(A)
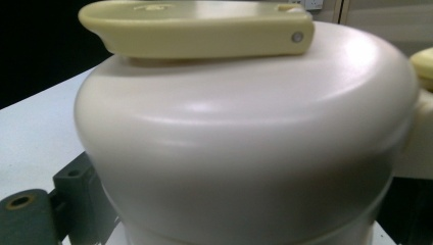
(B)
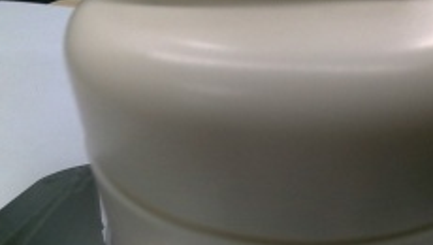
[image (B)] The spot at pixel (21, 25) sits 43 centimetres from the camera.
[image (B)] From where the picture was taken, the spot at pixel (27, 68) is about 34 centimetres away.
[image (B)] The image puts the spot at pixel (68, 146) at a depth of 24 centimetres.
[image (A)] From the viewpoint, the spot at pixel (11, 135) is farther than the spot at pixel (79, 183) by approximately 18 centimetres.
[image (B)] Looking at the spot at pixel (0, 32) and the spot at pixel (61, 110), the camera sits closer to the spot at pixel (61, 110).
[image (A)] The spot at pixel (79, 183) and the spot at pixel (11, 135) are 26 centimetres apart.
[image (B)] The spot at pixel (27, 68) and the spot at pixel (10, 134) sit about 10 centimetres from each other.
